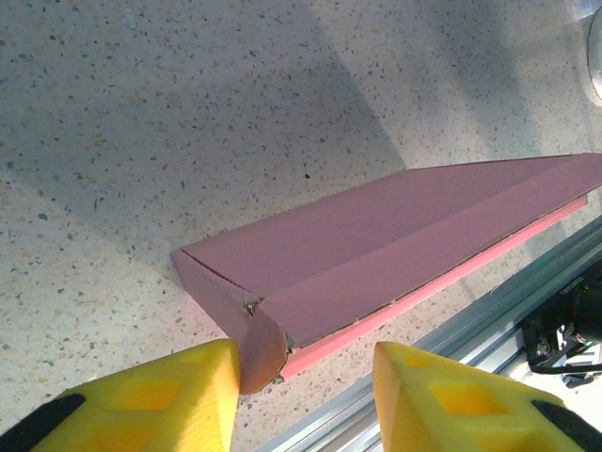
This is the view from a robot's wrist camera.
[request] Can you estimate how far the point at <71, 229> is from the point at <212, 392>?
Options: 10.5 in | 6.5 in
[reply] 6.5 in
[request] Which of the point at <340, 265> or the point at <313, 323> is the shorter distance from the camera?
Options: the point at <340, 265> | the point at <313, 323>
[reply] the point at <313, 323>
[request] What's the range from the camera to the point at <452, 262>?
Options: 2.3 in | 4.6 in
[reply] 4.6 in
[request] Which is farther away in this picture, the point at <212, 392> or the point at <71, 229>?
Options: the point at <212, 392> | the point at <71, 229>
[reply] the point at <71, 229>
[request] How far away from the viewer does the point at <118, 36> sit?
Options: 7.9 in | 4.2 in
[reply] 7.9 in
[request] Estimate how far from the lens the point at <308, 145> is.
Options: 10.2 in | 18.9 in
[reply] 10.2 in
